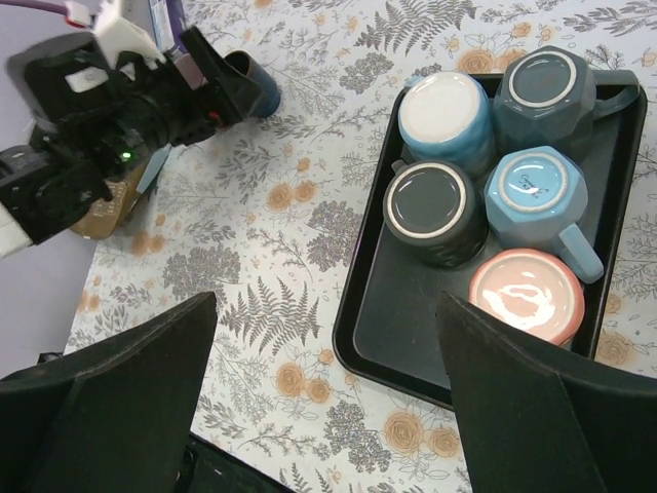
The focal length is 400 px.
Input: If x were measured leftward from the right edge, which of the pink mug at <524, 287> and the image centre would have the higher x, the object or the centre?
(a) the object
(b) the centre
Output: (b) the centre
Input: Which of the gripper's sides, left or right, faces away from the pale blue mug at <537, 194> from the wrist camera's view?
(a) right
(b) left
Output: (b) left
